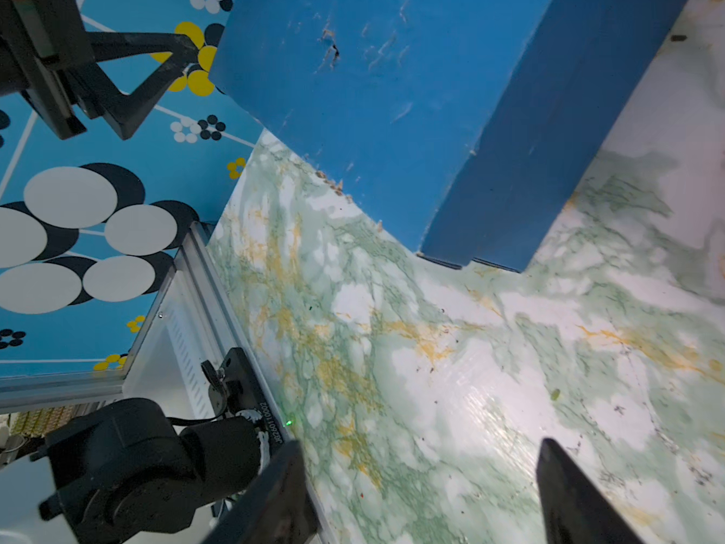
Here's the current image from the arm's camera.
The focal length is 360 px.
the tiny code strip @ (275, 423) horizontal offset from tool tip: 13.5 cm left
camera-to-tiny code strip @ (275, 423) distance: 35.5 cm
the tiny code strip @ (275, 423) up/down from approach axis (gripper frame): 21.0 cm down
